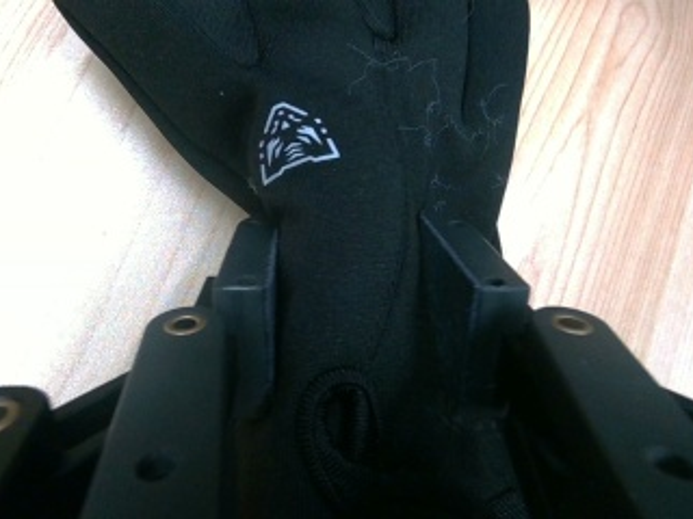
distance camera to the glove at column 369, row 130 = 4 in
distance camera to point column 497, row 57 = 5 in
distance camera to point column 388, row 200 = 4 in
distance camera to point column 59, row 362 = 4 in
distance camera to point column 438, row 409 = 4 in
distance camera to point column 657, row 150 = 6 in
